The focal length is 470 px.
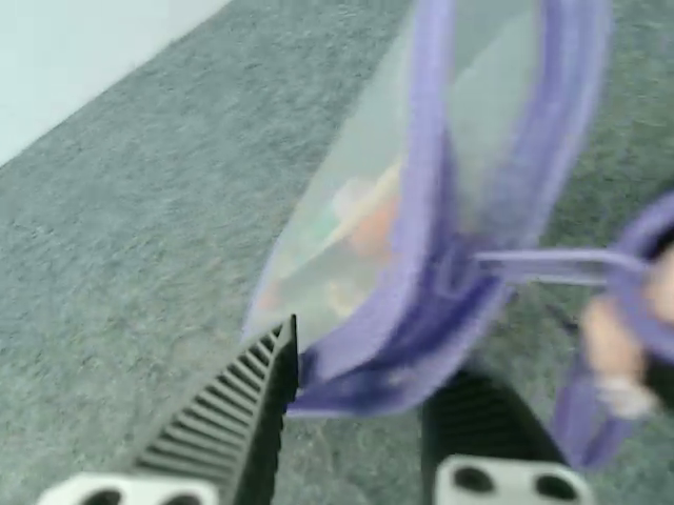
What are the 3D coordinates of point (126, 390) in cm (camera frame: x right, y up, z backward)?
(-12.1, -8.1, -27.9)

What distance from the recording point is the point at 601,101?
0.318 meters

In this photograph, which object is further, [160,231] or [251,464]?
[160,231]

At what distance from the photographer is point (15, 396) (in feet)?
0.956

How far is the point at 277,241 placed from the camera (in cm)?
31.4

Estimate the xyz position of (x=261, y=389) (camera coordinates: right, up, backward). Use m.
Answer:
(-0.015, -0.028, -0.096)

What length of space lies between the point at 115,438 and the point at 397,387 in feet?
0.716

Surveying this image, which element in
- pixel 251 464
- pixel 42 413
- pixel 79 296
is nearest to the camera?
pixel 251 464

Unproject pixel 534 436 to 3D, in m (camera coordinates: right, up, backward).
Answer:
(0.036, -0.033, -0.085)

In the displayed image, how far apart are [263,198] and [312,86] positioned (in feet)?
0.371

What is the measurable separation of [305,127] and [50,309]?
220 millimetres

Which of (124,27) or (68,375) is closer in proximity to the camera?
(68,375)

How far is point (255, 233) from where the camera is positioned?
0.321 metres

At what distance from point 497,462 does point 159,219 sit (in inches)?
12.32

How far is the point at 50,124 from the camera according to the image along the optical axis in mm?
422

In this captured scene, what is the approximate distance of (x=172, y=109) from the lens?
404 mm

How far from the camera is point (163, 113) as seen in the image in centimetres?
40.4

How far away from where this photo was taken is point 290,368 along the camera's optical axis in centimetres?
11.6

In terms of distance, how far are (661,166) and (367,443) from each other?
0.776ft

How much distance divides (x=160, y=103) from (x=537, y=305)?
1.116ft

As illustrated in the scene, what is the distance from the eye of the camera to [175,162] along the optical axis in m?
0.371

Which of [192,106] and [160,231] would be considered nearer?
[160,231]

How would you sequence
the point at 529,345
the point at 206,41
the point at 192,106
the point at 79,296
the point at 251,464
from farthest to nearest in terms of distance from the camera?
the point at 206,41, the point at 192,106, the point at 79,296, the point at 529,345, the point at 251,464
